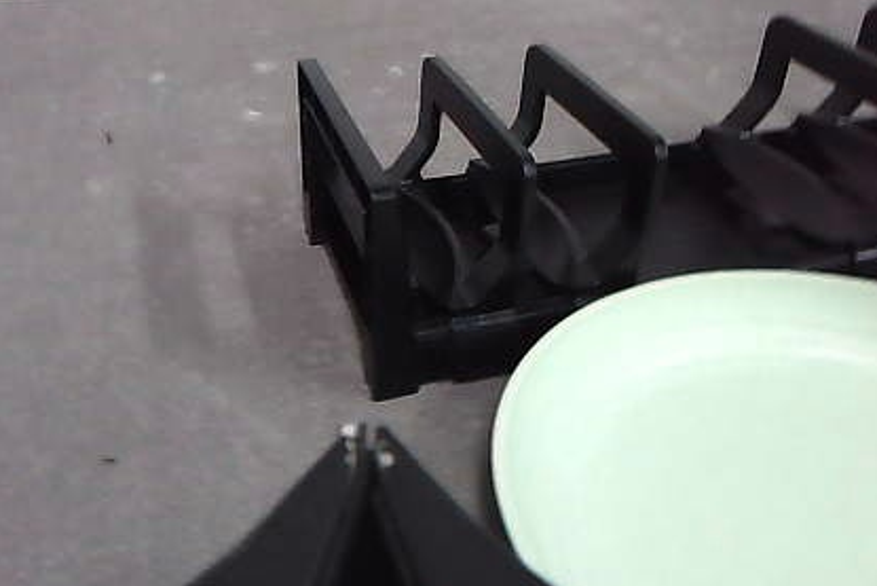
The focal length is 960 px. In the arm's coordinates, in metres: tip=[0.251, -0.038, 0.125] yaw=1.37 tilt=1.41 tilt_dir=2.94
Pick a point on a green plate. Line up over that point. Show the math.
Green plate: at (774, 477)
Going straight down, the gripper lands: below the image
Gap right in the image: about 0.123 m
Gap up in the image: about 0.116 m
Image right, in the arm's axes = (cos(yaw), sin(yaw)) = (cos(1.37), sin(1.37)) = (0.199, 0.980)
Image up, in the arm's axes = (-sin(yaw), cos(yaw)) = (-0.980, 0.199)
Move = gap right * image right + gap up * image up = 0.123 * (0.199, 0.980) + 0.116 * (-0.980, 0.199) = (-0.089, 0.144) m
Target = tip + move = (0.251, -0.038) + (-0.089, 0.144) = (0.162, 0.106) m
Distance to move = sqrt((-0.089)^2 + 0.144^2) = 0.169 m
Lined up before the move (within 0.02 m)? 0.169 >= 0.02, so no
